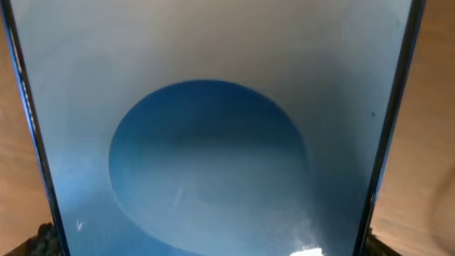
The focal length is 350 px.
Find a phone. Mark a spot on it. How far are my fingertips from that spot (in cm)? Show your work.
Where the fingertips would meet: pixel (213, 249), depth ≈ 9.5 cm
Phone: pixel (212, 43), depth ≈ 6.8 cm
Ahead = object depth - fingertip depth = 6.8 - 9.5 = -2.7 cm
Right of the fingertips ≈ 0.0 cm
Down from the fingertips ≈ -5.0 cm
Total distance = √(ahead² + right² + down²) = √((-2.7)² + 0.0² + (-5.0)²) = 5.7 cm
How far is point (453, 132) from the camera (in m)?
0.239
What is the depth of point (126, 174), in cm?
8.0
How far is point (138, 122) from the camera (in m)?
0.075
